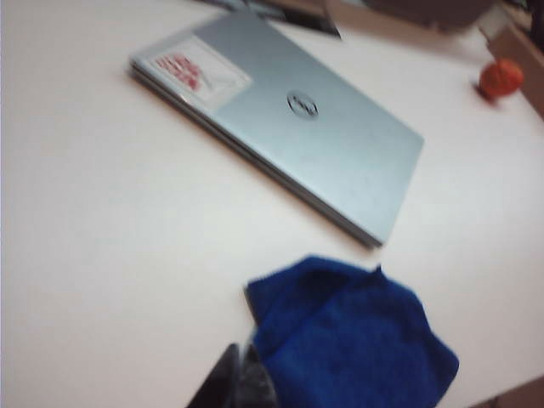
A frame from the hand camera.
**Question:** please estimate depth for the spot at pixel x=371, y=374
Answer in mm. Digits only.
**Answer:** 308

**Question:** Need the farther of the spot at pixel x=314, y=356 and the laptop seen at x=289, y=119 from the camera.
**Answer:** laptop seen at x=289, y=119

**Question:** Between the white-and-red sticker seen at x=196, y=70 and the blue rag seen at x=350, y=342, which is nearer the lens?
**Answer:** blue rag

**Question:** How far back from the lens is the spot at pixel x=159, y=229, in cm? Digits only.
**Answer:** 31.4

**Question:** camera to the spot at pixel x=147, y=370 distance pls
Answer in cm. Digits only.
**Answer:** 25.4

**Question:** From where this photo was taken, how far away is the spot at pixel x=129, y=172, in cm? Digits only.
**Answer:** 33.3

